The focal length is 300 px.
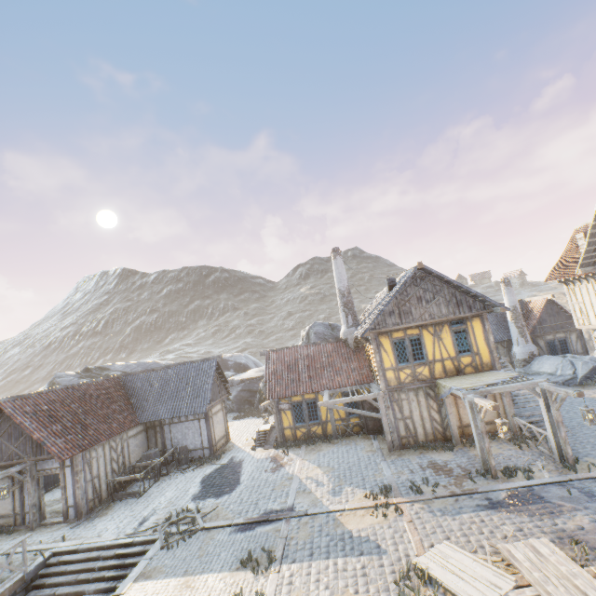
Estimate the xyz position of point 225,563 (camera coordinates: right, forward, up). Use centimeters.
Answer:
(-223, 920, -820)

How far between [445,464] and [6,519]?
66.3 ft

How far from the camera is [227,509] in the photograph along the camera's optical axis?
12219 mm

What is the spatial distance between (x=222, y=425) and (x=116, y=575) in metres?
10.3

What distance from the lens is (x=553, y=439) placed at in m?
11.4

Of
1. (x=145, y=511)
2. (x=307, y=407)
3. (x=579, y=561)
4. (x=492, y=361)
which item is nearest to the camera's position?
(x=579, y=561)

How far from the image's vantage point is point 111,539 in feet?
37.7

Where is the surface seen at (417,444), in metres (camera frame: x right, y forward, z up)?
(5.92, 14.75, -7.26)

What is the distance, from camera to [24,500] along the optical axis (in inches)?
549

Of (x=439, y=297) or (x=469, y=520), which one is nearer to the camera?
(x=469, y=520)

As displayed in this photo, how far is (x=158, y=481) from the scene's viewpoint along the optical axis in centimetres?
1634

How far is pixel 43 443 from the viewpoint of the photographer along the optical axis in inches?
519

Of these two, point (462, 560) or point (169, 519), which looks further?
point (169, 519)

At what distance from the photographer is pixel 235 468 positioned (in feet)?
53.2

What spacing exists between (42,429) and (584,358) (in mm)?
32358

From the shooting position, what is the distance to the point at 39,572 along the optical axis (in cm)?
1096

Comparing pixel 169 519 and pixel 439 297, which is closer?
pixel 169 519

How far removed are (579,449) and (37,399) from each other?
24.8m

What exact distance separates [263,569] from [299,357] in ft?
40.2

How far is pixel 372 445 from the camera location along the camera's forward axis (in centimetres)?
1598

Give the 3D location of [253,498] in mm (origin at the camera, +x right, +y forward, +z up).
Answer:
(-1889, 12727, -8571)

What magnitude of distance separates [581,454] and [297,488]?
11294mm

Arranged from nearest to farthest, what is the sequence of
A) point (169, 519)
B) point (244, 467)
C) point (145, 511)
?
point (169, 519) < point (145, 511) < point (244, 467)
